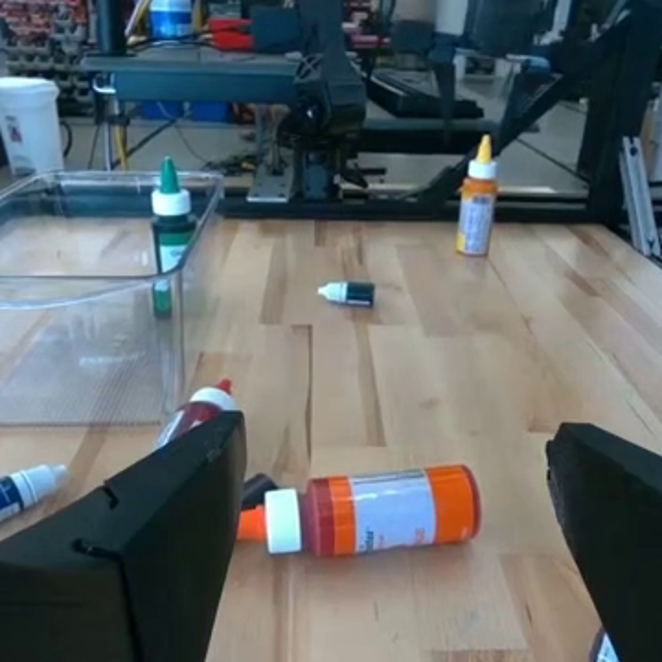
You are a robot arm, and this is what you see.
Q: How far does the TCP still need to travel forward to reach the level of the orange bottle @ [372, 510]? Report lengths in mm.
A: 135
